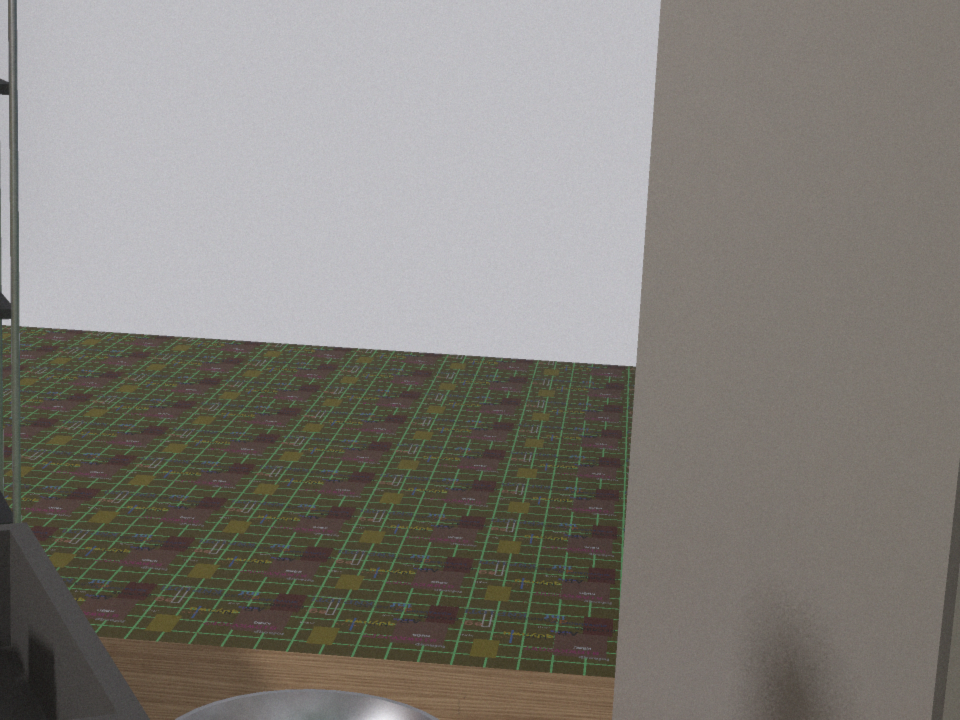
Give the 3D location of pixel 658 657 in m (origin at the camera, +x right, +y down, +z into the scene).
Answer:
(0.079, 0.131, 0.765)

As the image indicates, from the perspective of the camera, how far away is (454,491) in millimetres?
3851

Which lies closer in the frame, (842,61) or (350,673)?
(842,61)

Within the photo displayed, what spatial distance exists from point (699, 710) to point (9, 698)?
1.377ft

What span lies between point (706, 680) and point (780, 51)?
26.2cm

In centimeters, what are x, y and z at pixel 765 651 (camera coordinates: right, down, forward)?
(11.3, 11.5, 68.4)

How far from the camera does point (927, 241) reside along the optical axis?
1.906 feet

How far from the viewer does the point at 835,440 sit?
634mm

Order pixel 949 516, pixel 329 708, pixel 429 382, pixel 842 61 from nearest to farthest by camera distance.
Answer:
pixel 949 516, pixel 842 61, pixel 329 708, pixel 429 382

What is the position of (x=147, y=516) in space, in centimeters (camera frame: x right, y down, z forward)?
(-68.5, 32.2, 356.8)

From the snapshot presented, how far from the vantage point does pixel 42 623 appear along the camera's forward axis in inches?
36.73

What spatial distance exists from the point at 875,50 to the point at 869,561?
0.592 feet

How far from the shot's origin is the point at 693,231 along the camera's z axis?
28.44 inches

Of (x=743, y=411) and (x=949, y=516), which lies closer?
(x=949, y=516)

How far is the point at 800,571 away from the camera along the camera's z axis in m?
0.66

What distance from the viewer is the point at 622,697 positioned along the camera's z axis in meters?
0.80

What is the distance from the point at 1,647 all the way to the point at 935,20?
69.1cm

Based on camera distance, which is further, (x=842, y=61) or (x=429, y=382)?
(x=429, y=382)

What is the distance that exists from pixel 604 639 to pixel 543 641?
0.11 metres

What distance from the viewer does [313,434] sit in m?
4.28

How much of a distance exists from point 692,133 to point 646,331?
9.3 centimetres

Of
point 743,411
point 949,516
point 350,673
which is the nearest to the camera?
point 949,516

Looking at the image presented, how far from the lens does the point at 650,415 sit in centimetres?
76.3
